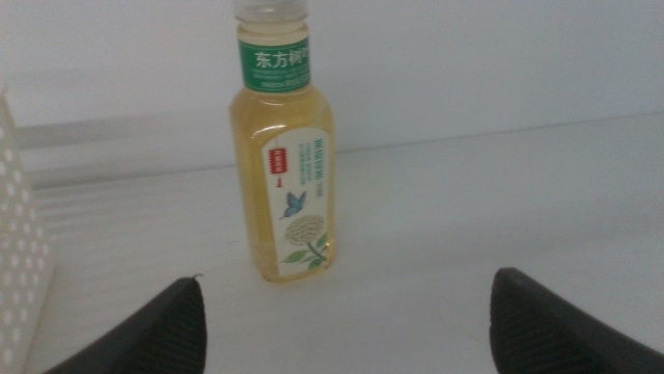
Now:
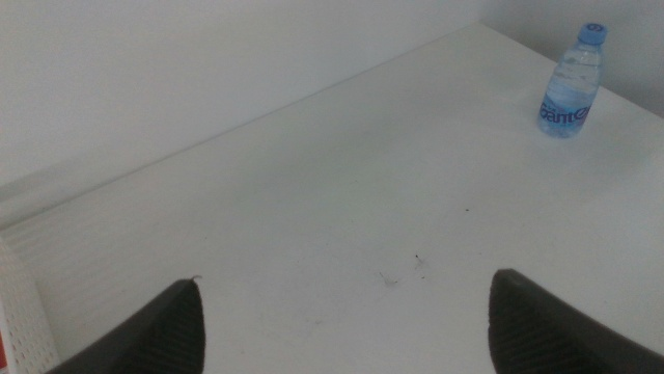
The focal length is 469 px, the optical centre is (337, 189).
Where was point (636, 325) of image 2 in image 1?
out of view
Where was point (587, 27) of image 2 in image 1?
out of view
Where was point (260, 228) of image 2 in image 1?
[376, 300]
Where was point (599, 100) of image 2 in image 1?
out of view
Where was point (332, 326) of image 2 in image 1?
out of view
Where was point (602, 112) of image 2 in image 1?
out of view
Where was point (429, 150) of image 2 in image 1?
out of view
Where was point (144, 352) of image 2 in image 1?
on the gripper
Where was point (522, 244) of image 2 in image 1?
out of view
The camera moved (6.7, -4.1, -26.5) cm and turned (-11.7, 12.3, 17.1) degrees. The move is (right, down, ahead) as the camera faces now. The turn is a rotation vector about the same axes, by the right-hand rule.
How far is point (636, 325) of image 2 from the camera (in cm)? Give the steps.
Same point in image 1: out of view, so can't triangulate
Depth ~ 48.5 cm
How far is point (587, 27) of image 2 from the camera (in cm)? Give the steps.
Same point in image 1: out of view, so can't triangulate
Depth ~ 60.0 cm
